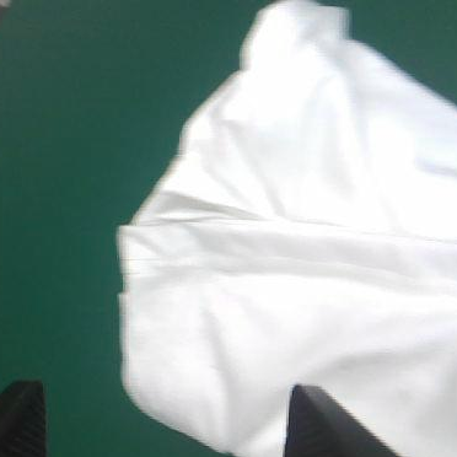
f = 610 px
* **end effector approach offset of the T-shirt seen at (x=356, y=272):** 5.4 inches.
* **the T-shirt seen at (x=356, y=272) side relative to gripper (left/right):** Right.
